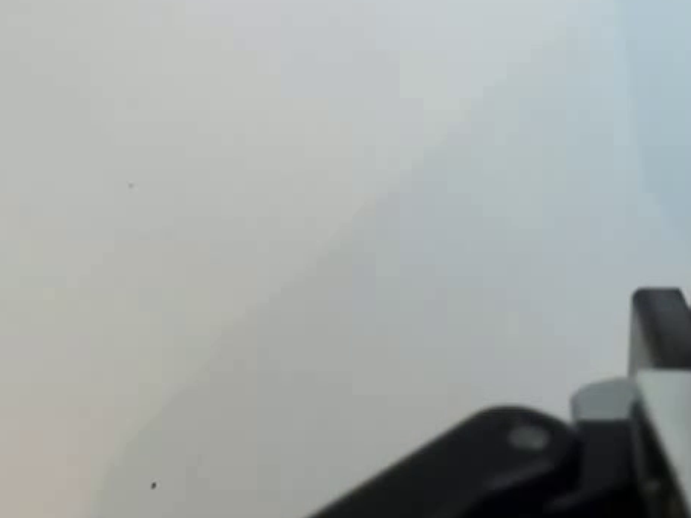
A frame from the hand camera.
Q: Compute the depth of the spot at pixel column 659, row 391 in camera coordinates.
A: 0.117 meters
Q: What's the length of the vector from the spot at pixel column 262, row 272 to the spot at pixel column 513, row 331?
A: 0.093 meters
Q: What is the distance between the camera and the spot at pixel column 513, row 331?
A: 0.398 meters
Q: Need depth of the spot at pixel column 156, row 125 from the camera.
A: 0.382 meters
Q: What is the distance between the camera and the spot at pixel column 231, row 425?
A: 0.394 meters
Q: If I'm looking through this camera, how far away is the spot at pixel column 308, row 214?
A: 0.389 meters
Q: Distance of the spot at pixel column 391, row 181 from the lens?
A: 0.389 meters
Q: Distance of the spot at pixel column 262, row 272 from the lens?
A: 0.390 meters
